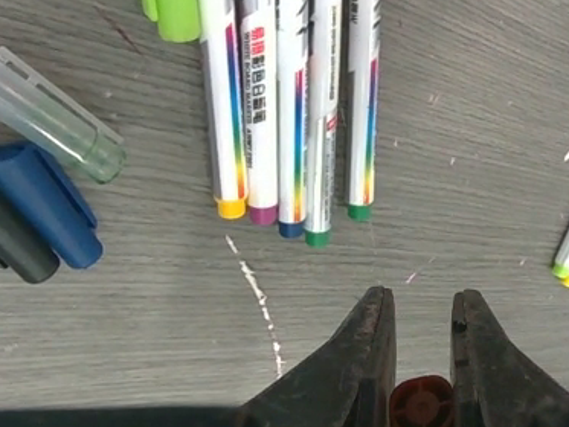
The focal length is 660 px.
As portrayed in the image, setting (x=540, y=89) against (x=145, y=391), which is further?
(x=540, y=89)

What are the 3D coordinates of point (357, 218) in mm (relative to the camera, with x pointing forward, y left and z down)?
(255, -29, 2)

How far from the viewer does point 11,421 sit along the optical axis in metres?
0.037

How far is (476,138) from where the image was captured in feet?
0.902

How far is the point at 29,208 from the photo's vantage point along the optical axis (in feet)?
0.628

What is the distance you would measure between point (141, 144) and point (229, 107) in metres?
0.028

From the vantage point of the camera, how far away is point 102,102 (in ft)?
0.649

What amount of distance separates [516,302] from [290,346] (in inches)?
5.70

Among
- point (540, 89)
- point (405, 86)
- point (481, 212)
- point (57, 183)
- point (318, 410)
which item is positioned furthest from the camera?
point (481, 212)

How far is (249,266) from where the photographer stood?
24.9cm

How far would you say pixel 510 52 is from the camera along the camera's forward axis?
26.1 cm

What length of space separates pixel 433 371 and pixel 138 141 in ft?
0.686

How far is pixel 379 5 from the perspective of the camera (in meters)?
0.211

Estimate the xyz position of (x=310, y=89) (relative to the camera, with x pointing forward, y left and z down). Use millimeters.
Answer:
(216, -9, -40)

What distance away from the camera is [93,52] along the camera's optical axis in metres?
0.190

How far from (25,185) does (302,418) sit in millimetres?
133

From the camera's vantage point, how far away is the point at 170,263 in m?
0.232

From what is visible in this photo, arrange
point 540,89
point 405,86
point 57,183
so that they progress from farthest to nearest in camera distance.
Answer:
point 540,89 → point 405,86 → point 57,183

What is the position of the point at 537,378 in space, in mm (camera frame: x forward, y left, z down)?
(85, -34, 23)

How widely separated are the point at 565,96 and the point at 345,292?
0.137m

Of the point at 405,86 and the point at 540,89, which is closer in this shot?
the point at 405,86

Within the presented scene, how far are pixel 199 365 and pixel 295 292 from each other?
0.045m

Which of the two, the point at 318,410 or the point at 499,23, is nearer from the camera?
the point at 318,410
